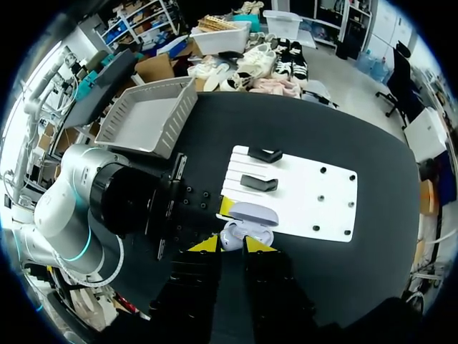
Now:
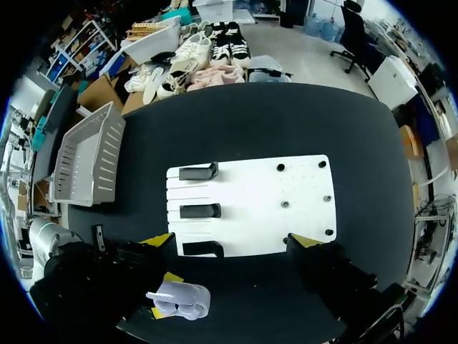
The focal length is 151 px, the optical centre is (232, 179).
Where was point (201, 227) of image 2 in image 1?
[251, 198]
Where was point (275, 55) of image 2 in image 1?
[326, 83]
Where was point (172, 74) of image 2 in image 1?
[239, 73]
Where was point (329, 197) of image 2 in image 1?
[352, 204]
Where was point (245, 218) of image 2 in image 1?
[289, 200]
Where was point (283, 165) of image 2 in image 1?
[325, 169]
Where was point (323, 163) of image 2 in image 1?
[353, 177]
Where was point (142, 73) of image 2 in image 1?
[208, 64]
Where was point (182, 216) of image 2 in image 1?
[241, 183]
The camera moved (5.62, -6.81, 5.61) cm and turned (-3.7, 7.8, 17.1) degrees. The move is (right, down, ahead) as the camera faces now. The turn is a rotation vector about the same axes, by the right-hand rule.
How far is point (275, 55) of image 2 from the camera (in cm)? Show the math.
In image 1: (326, 83)
Lens distortion: too large to triangulate
Estimated depth ≈ 125.1 cm
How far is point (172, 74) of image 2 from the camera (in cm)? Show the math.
In image 1: (239, 73)
Lens distortion: too large to triangulate
Estimated depth ≈ 49.6 cm
